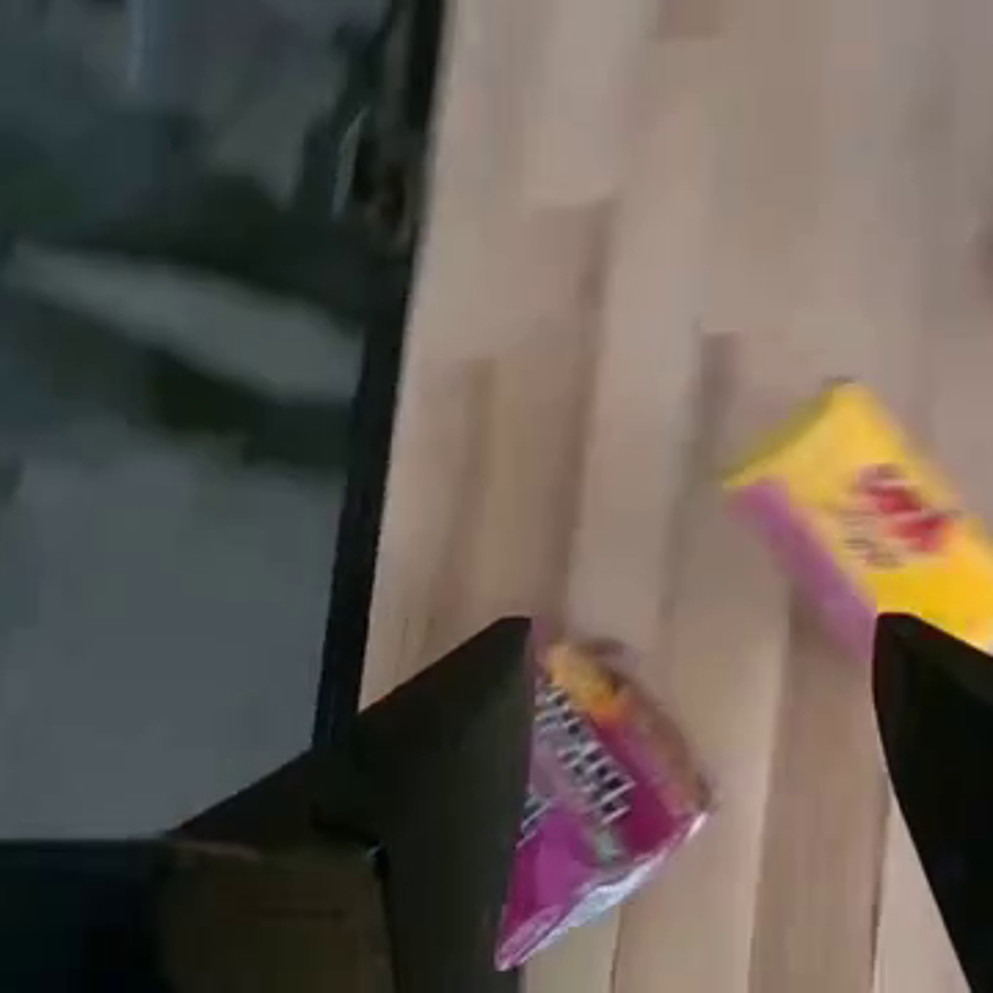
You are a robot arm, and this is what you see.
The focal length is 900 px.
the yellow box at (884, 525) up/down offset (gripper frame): 2.4 cm down
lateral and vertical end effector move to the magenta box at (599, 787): 2.0 cm to the left / 11.6 cm down
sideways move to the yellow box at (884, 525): 4.8 cm to the right
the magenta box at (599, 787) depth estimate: 26.2 cm
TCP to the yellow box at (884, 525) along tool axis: 9.7 cm
